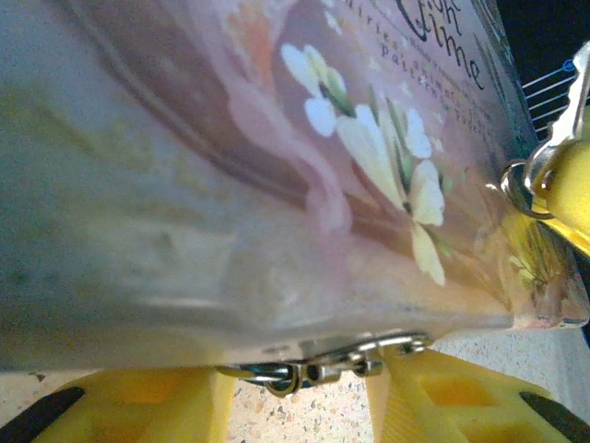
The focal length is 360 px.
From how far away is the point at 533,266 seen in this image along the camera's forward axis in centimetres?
8.7

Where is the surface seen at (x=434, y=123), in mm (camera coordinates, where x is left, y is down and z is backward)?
(-27, -19, -68)

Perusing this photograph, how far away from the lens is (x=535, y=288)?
83 mm

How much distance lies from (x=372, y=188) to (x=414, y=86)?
0.109ft

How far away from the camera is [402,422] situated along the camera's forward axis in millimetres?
64

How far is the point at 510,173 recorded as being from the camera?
0.087 meters

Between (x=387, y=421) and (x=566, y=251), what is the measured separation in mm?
93

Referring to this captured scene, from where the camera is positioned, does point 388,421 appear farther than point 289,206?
Yes

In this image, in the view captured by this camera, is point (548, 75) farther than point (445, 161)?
Yes

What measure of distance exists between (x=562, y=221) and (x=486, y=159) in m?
0.021

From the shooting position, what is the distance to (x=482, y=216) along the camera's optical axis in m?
0.071

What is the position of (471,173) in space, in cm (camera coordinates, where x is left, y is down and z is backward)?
(-3.7, -1.0, -7.4)

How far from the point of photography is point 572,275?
0.379 feet

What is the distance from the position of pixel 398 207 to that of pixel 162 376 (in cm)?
5.6

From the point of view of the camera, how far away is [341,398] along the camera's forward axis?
148 millimetres

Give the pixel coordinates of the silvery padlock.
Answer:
(322, 367)

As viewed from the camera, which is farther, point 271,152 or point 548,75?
point 548,75

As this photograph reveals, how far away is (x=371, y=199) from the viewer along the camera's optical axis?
1.70 inches
